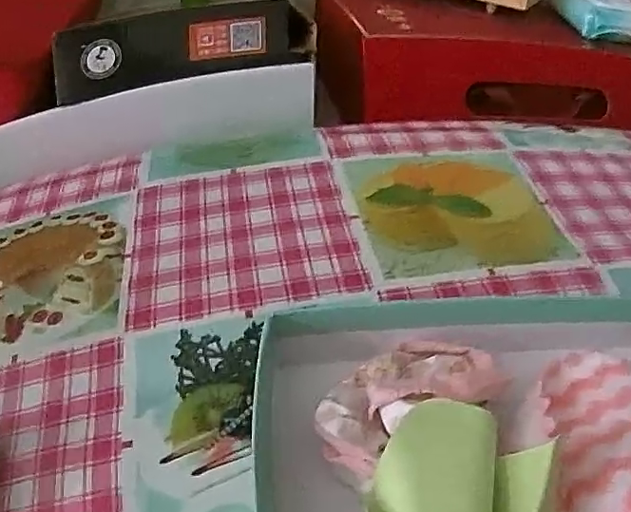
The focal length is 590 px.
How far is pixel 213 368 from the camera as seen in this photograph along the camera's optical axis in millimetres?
251

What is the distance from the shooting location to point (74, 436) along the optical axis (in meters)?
0.227

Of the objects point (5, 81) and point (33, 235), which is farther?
point (5, 81)

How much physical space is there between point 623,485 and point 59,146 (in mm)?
437

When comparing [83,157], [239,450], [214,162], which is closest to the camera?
[239,450]

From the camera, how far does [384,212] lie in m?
0.332

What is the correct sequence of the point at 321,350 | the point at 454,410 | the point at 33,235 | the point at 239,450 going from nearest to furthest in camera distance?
the point at 454,410 < the point at 239,450 < the point at 321,350 < the point at 33,235

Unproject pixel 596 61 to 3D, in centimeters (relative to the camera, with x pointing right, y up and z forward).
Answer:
(25.2, 20.5, 50.0)

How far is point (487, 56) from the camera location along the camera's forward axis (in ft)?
1.595

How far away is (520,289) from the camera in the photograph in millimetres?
280

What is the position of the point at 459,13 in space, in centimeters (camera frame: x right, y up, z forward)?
(12.8, 25.4, 54.7)

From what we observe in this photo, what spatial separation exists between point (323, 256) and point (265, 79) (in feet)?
0.633

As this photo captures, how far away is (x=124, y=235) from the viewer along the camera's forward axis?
0.329m

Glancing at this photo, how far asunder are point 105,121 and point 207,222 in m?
0.163

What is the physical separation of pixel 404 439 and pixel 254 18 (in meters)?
0.361

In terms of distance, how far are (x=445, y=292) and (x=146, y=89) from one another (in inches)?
11.00

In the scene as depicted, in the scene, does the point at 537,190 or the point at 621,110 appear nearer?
the point at 537,190

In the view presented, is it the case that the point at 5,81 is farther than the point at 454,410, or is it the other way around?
the point at 5,81

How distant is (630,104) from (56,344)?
53.7 cm

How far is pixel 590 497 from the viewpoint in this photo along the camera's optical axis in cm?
14.3

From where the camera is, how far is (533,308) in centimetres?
23.3

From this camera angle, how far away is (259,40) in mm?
434

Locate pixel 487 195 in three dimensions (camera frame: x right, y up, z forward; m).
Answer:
(0.101, 0.040, 0.345)
